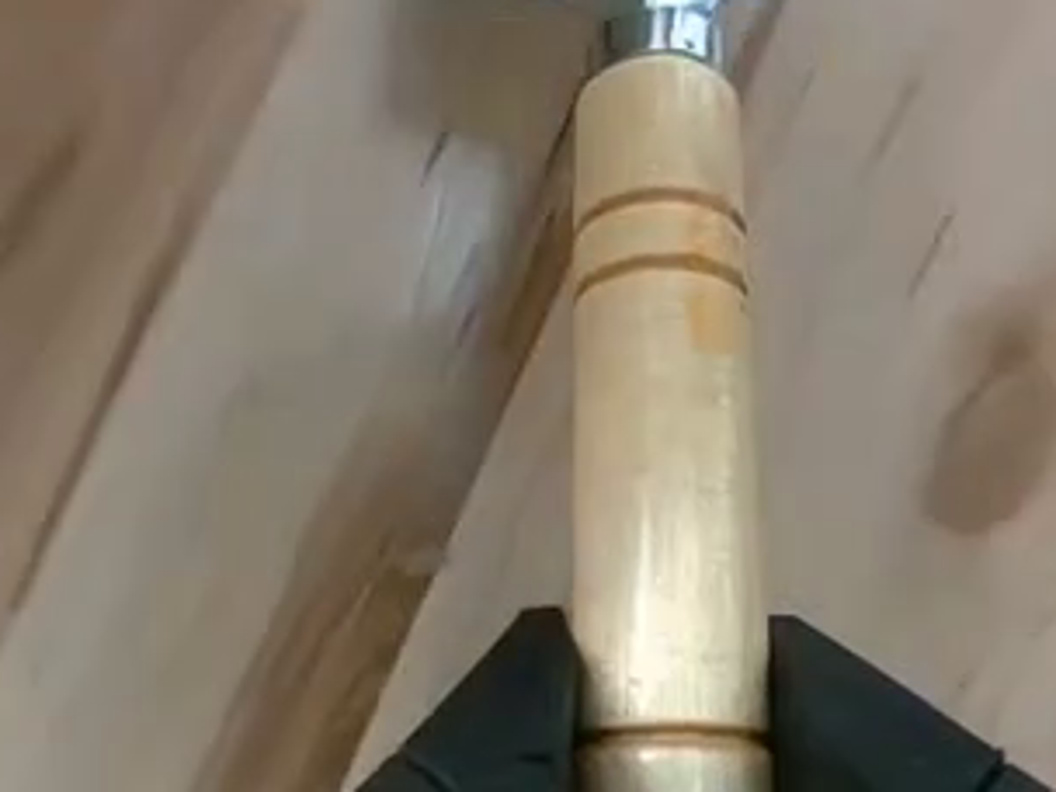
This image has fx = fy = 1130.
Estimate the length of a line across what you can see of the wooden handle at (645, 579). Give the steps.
True span ≈ 1.5 cm
Edge pixels: (576, 580), (760, 579)
Span in pixels = √((760 - 576)² + (580 - 579)²) = 184 px
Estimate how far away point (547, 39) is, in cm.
14.9
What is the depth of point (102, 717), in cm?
13.5
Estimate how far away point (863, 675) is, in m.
0.088
